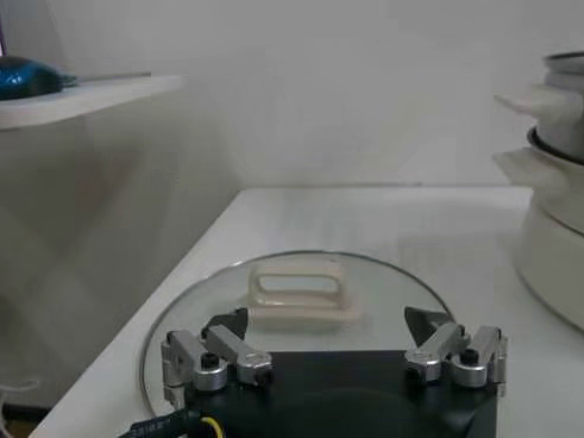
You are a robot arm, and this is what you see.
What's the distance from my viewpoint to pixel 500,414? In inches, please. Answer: 10.3 inches
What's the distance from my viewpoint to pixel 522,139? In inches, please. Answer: 24.6 inches
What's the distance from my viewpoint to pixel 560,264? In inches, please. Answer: 12.8 inches
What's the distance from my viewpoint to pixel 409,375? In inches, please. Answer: 5.8 inches
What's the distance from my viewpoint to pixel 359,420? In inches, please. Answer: 4.9 inches
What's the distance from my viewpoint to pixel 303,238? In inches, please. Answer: 20.9 inches
